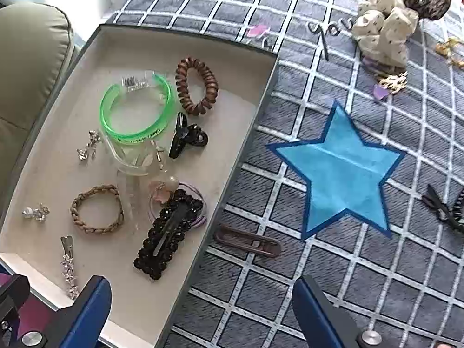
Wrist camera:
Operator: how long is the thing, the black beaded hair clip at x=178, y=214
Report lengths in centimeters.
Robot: 7.9 cm
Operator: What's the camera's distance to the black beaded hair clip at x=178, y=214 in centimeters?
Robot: 24.6 cm
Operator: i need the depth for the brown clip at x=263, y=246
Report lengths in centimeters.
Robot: 23.7 cm
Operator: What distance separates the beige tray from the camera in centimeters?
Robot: 29.4 cm
